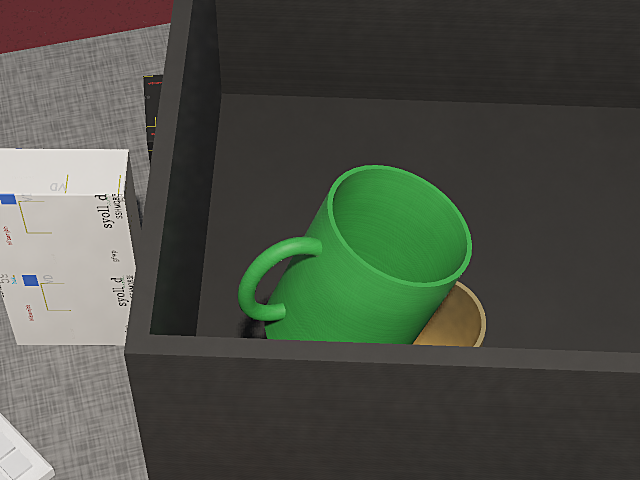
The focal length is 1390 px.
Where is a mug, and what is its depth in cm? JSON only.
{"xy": [349, 288], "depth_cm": 78.5}
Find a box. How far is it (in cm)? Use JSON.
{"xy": [68, 244], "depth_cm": 91.5}
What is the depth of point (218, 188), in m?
1.101
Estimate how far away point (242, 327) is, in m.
1.024
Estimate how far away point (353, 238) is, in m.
0.874
